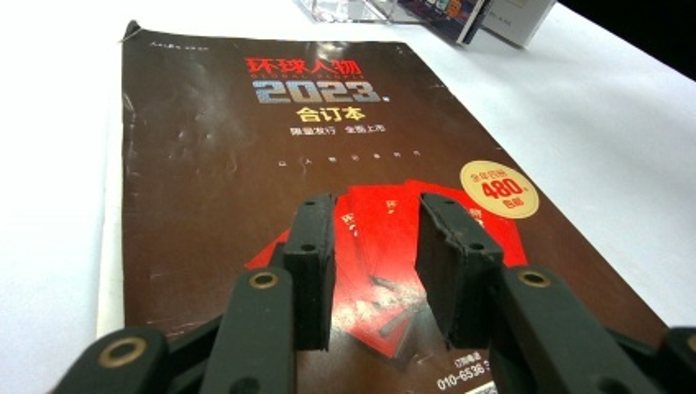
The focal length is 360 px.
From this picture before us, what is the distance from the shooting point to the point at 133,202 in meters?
0.14

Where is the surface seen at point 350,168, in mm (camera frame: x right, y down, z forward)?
(1, -15, 182)

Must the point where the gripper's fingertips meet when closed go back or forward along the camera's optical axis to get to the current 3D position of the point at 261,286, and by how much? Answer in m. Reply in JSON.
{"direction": "back", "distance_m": 0.046}

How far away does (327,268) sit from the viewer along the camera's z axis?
78mm

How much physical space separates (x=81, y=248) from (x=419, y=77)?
0.23m

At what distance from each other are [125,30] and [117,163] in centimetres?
13.0

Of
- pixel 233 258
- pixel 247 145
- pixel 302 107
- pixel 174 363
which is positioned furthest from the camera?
pixel 302 107

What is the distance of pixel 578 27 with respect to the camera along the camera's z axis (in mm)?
493

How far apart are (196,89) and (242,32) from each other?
89 millimetres

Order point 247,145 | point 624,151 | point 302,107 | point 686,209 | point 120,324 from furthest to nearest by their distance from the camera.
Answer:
point 624,151
point 686,209
point 302,107
point 247,145
point 120,324

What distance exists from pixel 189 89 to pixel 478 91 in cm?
21.3

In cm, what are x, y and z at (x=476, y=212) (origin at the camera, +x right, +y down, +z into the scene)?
(6.5, 0.8, 18.0)

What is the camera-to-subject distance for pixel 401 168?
7.52 inches

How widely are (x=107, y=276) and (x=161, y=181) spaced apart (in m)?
0.04

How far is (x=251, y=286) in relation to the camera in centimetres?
6.8

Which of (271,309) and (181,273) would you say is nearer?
(271,309)

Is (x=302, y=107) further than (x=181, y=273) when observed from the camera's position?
Yes

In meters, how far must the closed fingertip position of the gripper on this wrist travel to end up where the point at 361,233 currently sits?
0.04

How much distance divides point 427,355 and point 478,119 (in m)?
0.18

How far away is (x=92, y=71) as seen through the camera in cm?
19.3

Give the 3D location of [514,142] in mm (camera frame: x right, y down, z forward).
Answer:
(114, -38, 243)

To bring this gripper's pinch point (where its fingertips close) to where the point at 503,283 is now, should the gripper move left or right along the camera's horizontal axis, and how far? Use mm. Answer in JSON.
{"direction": "right", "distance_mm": 19}

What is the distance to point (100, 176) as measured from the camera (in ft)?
0.49

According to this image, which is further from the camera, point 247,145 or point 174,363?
point 247,145

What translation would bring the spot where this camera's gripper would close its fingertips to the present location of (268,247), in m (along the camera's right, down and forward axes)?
(-0.041, 0.012, 0.026)

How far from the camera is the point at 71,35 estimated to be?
0.21 m

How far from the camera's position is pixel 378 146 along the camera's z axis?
0.20 meters
